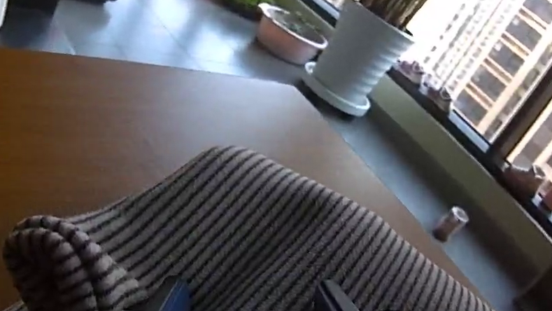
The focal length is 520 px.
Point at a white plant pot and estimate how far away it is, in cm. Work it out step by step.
Position in the image: (363, 48)
Opposite edges: (325, 100), (379, 18)
Apparent size = √((379 - 325)² + (100 - 18)²) = 98 px
Actual size ≈ 37.8 cm
Distance from the camera = focal length · actual size / apparent size = 520 · 37.8 / 98 = 200.6 cm
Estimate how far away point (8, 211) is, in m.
0.197
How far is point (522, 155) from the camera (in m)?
1.823
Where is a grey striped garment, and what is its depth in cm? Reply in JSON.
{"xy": [250, 232], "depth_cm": 15.4}
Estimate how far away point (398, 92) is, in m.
2.099
